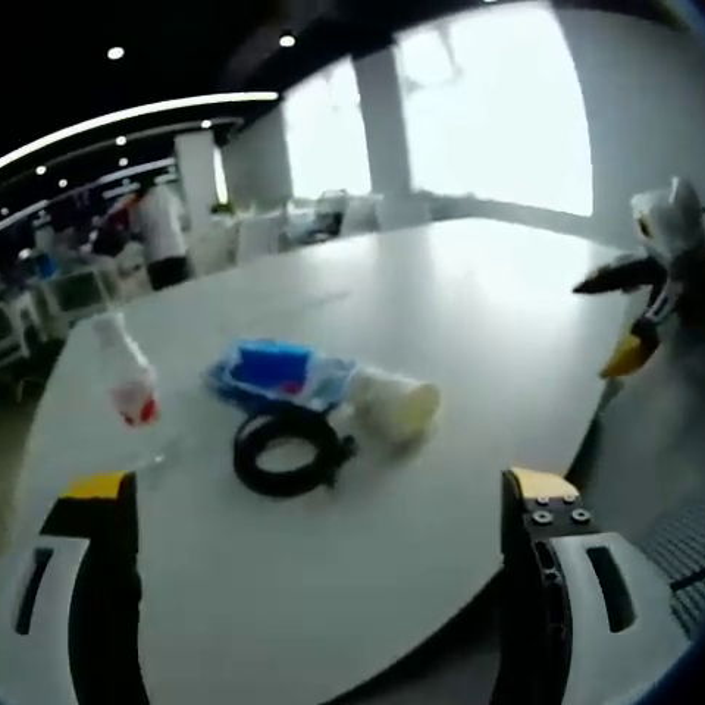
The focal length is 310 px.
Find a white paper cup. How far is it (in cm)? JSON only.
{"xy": [398, 404], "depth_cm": 28.2}
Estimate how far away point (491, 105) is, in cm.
163.5
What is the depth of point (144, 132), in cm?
366.9
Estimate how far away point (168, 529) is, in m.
0.233
